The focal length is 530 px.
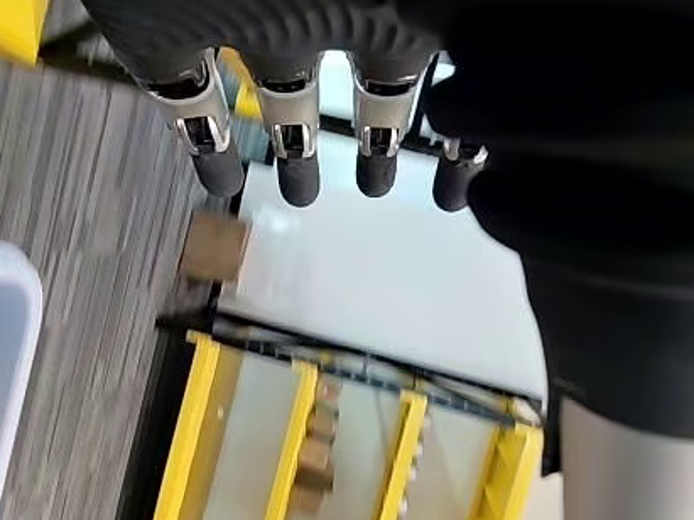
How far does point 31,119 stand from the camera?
0.931 metres

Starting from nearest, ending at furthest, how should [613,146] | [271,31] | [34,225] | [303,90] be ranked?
[613,146] → [271,31] → [303,90] → [34,225]

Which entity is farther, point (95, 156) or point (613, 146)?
point (95, 156)

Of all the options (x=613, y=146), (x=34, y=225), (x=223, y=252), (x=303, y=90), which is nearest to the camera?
(x=613, y=146)

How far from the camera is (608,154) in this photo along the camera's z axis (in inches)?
2.18

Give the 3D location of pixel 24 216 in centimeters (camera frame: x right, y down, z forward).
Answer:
(-58.9, -7.7, 95.3)

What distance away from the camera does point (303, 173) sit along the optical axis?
0.186m

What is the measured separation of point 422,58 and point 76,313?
1.214 metres

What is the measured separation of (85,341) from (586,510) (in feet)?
4.266

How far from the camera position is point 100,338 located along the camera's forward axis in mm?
1246

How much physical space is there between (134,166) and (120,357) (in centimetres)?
49.3

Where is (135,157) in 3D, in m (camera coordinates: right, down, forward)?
(-0.499, -0.238, 1.252)

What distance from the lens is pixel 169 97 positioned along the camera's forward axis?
0.130 metres

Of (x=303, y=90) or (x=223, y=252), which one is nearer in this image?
(x=303, y=90)

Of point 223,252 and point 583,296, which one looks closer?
point 583,296

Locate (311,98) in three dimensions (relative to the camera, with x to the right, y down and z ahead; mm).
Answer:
(-11, -46, 157)

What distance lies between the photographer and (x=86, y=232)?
1125 millimetres

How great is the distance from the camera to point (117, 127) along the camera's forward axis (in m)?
1.161

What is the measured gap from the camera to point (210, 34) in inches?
3.55

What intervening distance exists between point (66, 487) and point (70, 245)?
24.32 inches

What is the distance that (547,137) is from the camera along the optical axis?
5.8 centimetres

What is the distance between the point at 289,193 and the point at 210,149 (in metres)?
0.048
